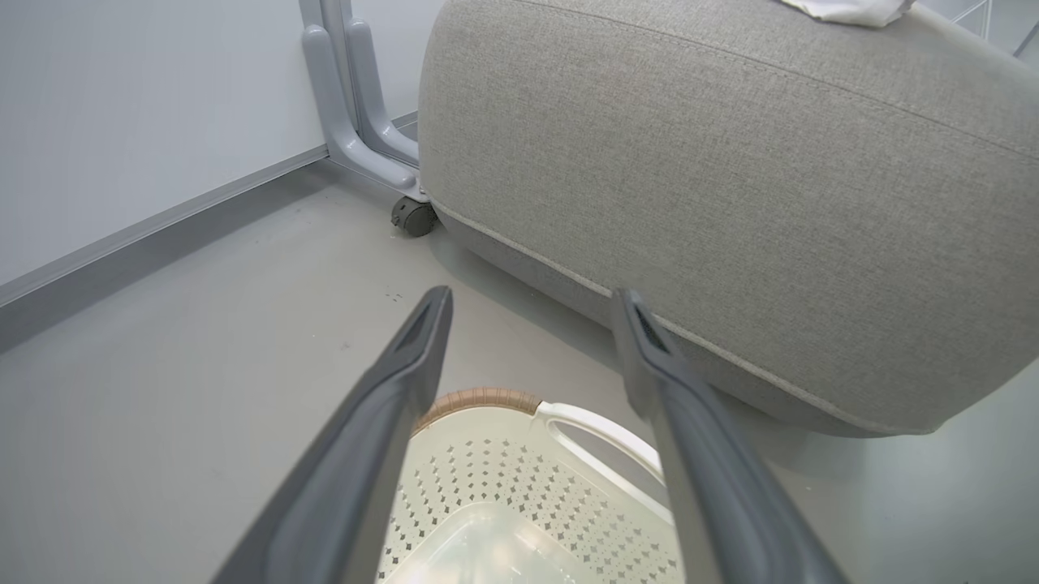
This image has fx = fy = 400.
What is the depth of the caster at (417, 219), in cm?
53.3
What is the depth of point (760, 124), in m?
0.248
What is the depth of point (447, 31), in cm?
35.2
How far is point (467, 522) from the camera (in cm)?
29.4
